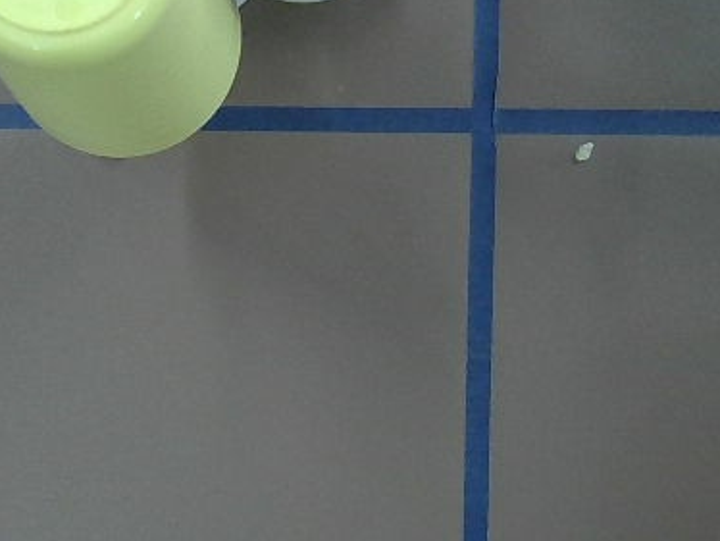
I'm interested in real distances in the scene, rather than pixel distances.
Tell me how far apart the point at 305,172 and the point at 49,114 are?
132mm

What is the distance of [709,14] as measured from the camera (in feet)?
1.209

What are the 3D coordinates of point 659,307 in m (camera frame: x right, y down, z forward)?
(0.118, 0.015, 0.363)

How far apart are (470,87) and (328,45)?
58mm

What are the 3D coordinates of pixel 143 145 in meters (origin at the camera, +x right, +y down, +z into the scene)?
(-0.065, -0.038, 0.269)

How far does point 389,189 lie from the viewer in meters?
0.359

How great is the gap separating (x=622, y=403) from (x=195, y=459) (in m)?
0.171

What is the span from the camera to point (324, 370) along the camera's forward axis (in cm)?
35.5

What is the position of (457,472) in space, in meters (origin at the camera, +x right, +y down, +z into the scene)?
(0.039, 0.081, 0.357)

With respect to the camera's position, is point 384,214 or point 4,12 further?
point 384,214

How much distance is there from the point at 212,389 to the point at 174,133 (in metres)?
0.122

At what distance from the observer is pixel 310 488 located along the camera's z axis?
13.91 inches

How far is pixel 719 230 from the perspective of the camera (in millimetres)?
366

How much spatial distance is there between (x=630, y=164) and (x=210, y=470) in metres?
0.205

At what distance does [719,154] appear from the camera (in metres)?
0.367

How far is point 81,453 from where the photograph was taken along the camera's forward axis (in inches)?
13.73

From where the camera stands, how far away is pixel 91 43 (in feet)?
0.658

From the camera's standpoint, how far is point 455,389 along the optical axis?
0.358m

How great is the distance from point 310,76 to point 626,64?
0.124 metres

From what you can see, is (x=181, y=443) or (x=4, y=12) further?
(x=181, y=443)
